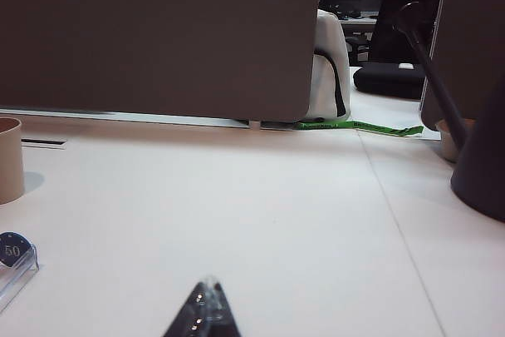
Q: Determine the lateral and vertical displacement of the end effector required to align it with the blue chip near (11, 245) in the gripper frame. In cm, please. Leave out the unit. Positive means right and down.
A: (-21.0, 18.8)
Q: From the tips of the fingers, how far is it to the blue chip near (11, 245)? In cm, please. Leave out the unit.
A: 33.5
